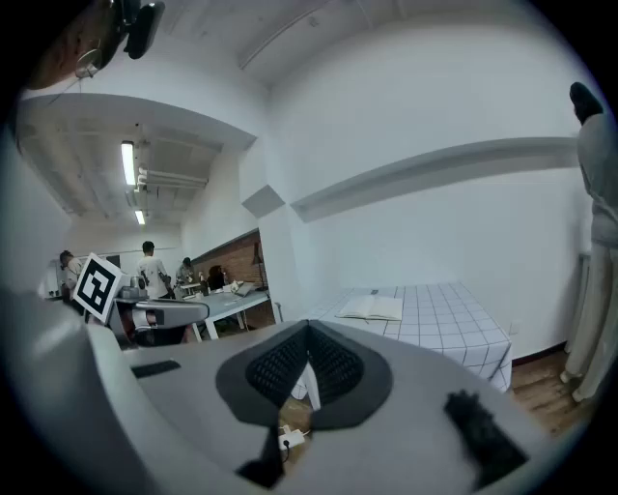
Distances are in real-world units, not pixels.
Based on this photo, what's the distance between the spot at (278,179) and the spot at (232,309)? 112.6 centimetres
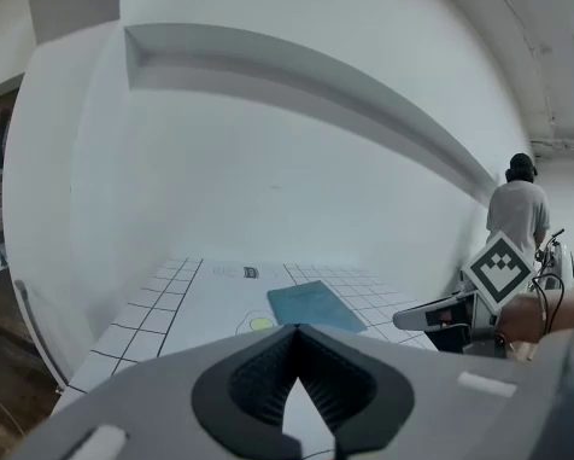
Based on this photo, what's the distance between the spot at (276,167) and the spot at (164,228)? 43.9 centimetres
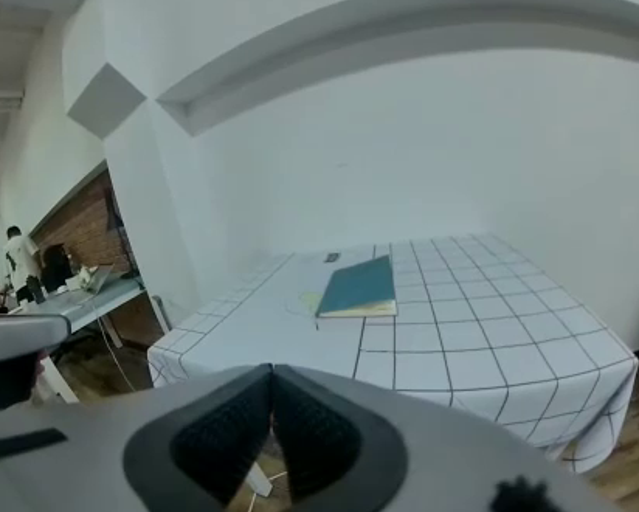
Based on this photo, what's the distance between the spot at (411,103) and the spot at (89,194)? 194.3 centimetres
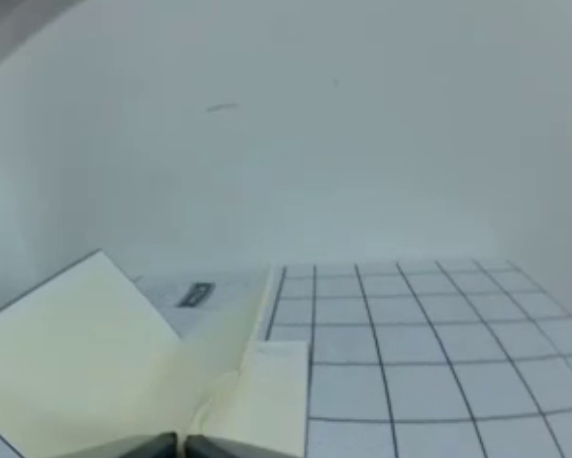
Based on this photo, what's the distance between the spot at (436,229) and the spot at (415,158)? 11.7 centimetres
